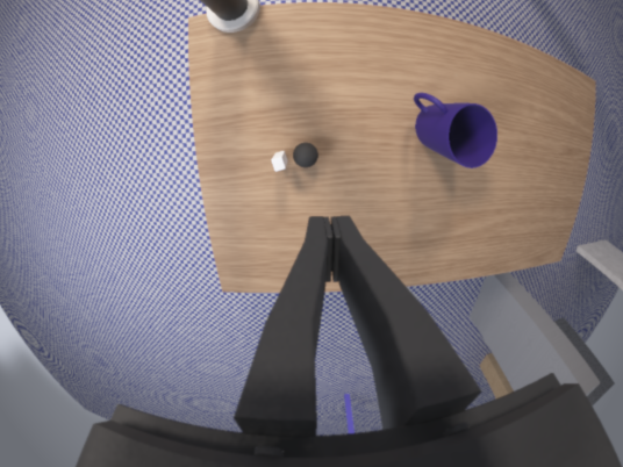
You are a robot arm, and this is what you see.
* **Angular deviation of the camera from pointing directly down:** 27 deg
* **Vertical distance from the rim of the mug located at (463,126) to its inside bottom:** 5 inches
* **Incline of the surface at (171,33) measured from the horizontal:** 0 deg
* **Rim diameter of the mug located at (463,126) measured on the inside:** 4 inches
